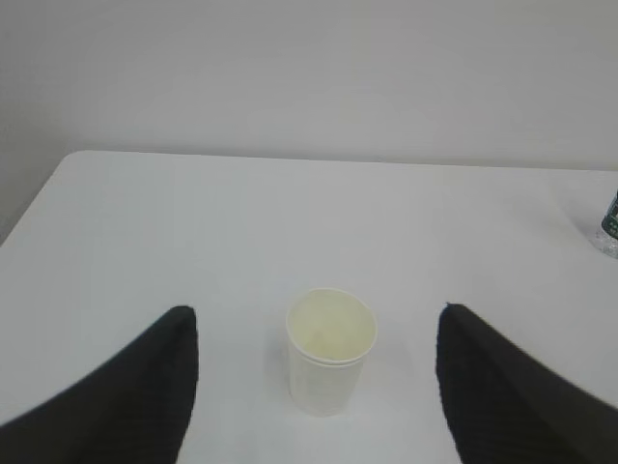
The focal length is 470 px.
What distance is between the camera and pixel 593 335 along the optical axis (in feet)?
1.623

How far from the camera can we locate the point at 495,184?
0.728 m

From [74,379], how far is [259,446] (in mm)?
169

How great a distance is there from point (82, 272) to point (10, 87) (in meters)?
0.330

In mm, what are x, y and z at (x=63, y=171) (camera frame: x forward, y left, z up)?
(663, 341, 62)

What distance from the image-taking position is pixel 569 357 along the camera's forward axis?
1.543 ft

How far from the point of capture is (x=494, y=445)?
8.5cm

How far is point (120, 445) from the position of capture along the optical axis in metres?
0.074

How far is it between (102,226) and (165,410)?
0.533 m

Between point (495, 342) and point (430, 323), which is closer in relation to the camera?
point (495, 342)

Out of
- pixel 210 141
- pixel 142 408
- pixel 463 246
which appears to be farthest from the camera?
pixel 210 141

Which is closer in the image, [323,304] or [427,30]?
[323,304]

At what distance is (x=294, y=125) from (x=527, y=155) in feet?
1.272

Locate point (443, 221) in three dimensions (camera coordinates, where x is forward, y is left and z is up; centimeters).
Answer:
(63.6, -17.9, -0.8)

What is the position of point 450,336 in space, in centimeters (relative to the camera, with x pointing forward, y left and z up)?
(10.6, -3.1, -2.7)

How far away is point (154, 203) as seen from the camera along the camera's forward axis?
620 mm

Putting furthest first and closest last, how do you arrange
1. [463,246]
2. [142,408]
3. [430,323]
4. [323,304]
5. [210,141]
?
[210,141] → [463,246] → [430,323] → [323,304] → [142,408]

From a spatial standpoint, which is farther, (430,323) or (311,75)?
(311,75)

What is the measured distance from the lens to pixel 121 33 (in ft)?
2.050

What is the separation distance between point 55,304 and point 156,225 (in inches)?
5.82

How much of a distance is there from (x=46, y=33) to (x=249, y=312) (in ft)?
1.495

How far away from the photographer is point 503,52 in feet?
2.196

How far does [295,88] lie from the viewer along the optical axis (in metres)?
0.688
